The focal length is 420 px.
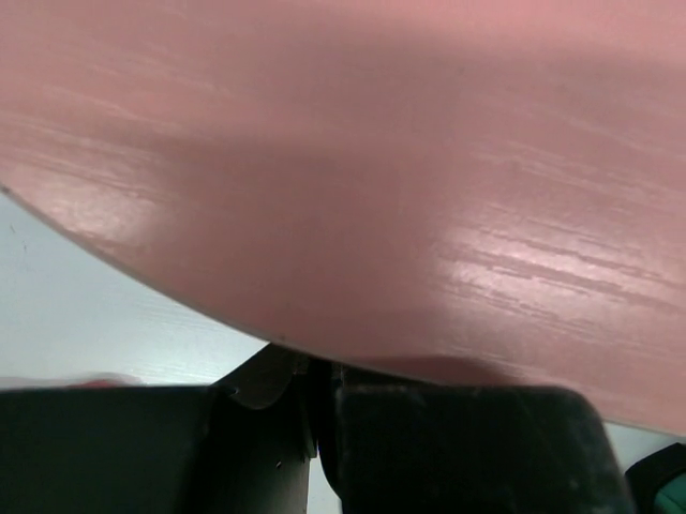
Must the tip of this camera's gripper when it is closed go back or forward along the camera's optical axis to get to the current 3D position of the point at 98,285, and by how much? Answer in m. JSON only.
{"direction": "forward", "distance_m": 0.228}

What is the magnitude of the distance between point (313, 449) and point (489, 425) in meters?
0.083

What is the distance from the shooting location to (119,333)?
38.1 cm

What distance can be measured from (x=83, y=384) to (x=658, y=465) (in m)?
0.574

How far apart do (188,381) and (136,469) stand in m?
0.396

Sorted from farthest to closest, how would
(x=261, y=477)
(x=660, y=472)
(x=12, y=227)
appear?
1. (x=660, y=472)
2. (x=12, y=227)
3. (x=261, y=477)

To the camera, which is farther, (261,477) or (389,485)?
(261,477)

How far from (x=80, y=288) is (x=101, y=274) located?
0.072 feet

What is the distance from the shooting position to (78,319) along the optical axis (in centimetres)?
37.7

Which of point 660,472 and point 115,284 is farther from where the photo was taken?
point 660,472

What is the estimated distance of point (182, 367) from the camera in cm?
38.9

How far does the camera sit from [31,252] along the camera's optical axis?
370 millimetres

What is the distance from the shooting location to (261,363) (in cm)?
9.0

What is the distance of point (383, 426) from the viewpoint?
32mm

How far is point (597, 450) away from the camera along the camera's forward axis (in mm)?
31

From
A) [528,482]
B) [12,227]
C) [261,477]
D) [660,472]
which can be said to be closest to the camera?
[528,482]

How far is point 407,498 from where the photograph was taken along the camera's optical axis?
0.029 m

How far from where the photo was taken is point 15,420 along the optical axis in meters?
0.032

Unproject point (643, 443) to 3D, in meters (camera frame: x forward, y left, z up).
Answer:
(0.443, -0.318, -0.193)

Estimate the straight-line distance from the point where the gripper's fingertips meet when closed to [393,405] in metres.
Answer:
0.117

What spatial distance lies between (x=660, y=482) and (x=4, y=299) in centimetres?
64.6

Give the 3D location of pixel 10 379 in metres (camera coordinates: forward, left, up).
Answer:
(0.373, 0.302, -0.105)

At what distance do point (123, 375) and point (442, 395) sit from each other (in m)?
0.420

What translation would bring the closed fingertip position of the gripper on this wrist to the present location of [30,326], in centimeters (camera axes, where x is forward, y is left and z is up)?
(22.3, 27.8, -4.1)

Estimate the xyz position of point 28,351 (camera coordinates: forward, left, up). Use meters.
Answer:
(0.374, 0.286, -0.080)

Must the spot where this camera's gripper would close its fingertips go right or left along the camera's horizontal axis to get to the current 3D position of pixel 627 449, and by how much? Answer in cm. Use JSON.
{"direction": "right", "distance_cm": 30.5}

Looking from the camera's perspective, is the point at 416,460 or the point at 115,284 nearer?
the point at 416,460
